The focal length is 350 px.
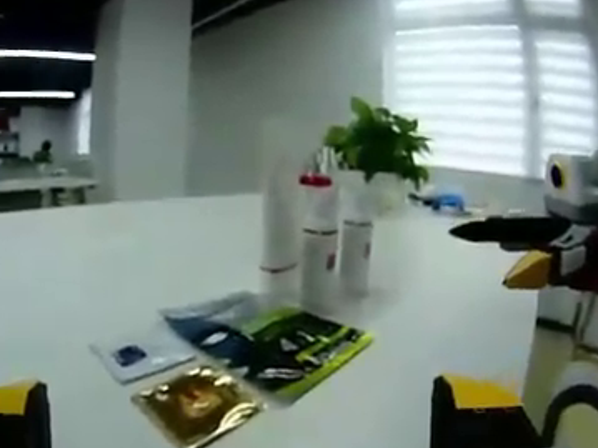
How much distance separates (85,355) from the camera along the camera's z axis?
21.9cm

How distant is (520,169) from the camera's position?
2001mm

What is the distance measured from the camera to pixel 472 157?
220.3 cm

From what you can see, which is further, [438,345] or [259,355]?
[438,345]

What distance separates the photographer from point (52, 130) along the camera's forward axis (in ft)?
13.94

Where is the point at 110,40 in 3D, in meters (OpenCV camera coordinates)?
(-1.543, -1.601, 2.412)

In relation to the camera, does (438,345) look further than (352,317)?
No

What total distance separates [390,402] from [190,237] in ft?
1.65

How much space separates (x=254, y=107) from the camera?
3.31 m

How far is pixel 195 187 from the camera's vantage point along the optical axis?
4.00 m

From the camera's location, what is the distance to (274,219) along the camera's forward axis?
0.36 metres

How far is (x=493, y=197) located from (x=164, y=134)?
8.525 feet

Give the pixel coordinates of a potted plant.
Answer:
(377, 145)

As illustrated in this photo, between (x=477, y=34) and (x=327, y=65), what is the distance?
1.29m

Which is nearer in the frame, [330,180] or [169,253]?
[330,180]

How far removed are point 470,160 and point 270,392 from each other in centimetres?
240.3

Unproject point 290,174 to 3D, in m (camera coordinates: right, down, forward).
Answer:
(-0.008, -0.051, 0.363)

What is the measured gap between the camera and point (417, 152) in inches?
43.88
